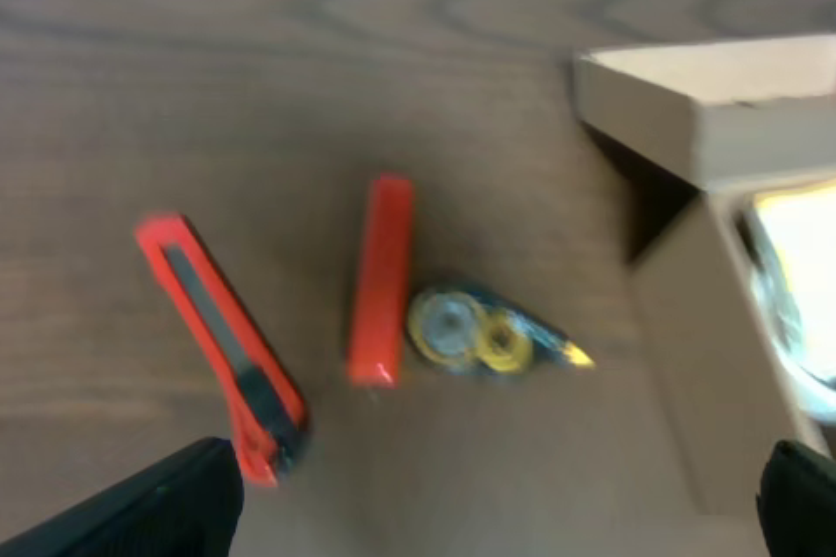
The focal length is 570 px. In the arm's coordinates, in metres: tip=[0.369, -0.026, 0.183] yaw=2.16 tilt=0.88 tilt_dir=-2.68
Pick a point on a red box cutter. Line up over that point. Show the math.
Red box cutter: pixel (269, 416)
Spot straight below the gripper: (430, 501)
Offset right in the picture ≈ -0.077 m
Offset up in the picture ≈ 0.034 m
Picture right, in the arm's axes = (cos(yaw), sin(yaw)) = (cos(2.16), sin(2.16)) = (-0.556, 0.831)
Picture up, in the arm's axes = (-sin(yaw), cos(yaw)) = (-0.831, -0.556)
Move = offset right × picture right + offset up × picture up = -0.077 × (-0.556, 0.831) + 0.034 × (-0.831, -0.556) = (0.015, -0.083) m
Goal = tip + move = (0.369, -0.026) + (0.015, -0.083) = (0.384, -0.109) m
Distance to move = √(0.015² + (-0.083)²) = 0.084 m
Already lined up (within 0.02 m)? 0.084 ≥ 0.02, so no
